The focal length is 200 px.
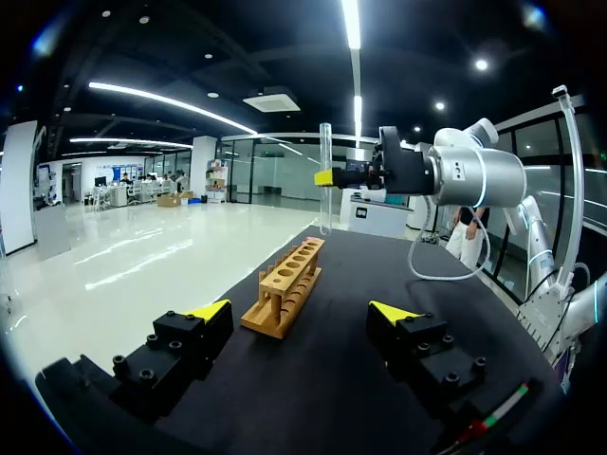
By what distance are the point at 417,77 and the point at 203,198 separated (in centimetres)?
638.7

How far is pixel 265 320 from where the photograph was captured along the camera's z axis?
10.43 inches

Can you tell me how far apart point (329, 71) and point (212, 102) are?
8.766ft

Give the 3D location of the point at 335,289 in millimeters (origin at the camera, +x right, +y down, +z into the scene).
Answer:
(59, 125, 413)

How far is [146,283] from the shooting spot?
1.541 metres

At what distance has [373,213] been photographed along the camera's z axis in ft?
10.036

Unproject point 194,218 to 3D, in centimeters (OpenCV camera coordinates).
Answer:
(-273.2, -30.9, 428.4)

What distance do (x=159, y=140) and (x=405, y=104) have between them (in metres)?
7.044

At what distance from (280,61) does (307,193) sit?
3754 mm

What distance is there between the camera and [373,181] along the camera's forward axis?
11.14 inches

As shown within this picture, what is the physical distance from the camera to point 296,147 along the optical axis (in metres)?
5.378

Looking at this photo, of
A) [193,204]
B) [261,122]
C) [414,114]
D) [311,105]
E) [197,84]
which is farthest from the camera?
[193,204]

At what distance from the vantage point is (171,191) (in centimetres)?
554.1

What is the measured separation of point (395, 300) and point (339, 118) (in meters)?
4.767

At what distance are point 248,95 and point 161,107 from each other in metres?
2.205

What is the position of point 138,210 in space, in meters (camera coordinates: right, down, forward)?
(-5.143, -0.621, 4.448)

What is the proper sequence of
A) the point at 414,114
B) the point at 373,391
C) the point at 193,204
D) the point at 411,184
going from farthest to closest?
the point at 193,204 > the point at 414,114 > the point at 411,184 > the point at 373,391

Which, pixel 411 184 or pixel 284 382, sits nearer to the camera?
pixel 284 382

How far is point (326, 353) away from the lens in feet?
0.761

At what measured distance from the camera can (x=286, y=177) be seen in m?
5.565

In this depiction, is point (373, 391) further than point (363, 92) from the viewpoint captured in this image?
No

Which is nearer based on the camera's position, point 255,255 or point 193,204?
point 255,255

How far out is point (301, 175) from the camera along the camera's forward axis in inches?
216.95
